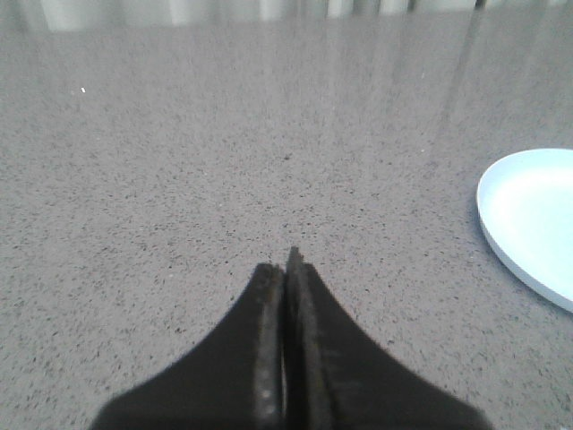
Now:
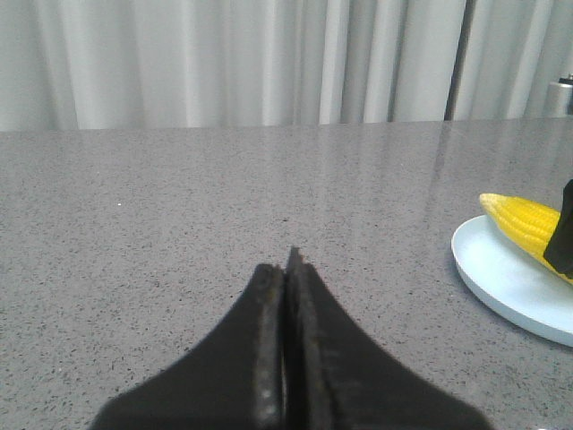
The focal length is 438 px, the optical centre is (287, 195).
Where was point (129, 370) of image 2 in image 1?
[116, 357]
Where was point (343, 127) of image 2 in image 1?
[356, 21]
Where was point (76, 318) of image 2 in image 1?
[56, 292]
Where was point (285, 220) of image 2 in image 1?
[286, 158]
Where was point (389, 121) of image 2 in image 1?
[411, 10]
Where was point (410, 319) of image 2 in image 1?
[424, 289]
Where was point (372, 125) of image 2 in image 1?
[390, 18]
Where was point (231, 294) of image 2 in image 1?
[226, 258]
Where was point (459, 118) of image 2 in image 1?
[493, 5]
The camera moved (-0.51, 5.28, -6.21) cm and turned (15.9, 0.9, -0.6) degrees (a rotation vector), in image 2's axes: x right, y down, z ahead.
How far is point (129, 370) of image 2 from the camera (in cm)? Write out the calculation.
In image 1: (116, 357)
Lens distortion: small
Without the rotation = (116, 357) rotated by (-15.9, -0.9, 0.6) degrees = (77, 515)
Parallax in y = 515 - 370 = 145 px
Pixels from centre = 515 - 195 = 320 px
Depth = (focal length * move down - pixels from centre * move ahead) / parallax = (438 * 5.28 - 320 * (-6.21)) / 145 = (2312.64 - (-1987.2)) / 145 = 4299.84 / 145 = 29.7 cm
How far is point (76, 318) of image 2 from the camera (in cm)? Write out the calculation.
In image 1: (56, 292)
Lens distortion: small
Without the rotation = (56, 292) rotated by (-15.9, -0.9, 0.6) degrees = (19, 430)
Parallax in y = 430 - 318 = 112 px
Pixels from centre = 430 - 195 = 235 px
Depth = (focal length * move down - pixels from centre * move ahead) / parallax = (438 * 5.28 - 235 * (-6.21)) / 112 = (2312.64 - (-1459.35)) / 112 = 3771.99 / 112 = 33.7 cm
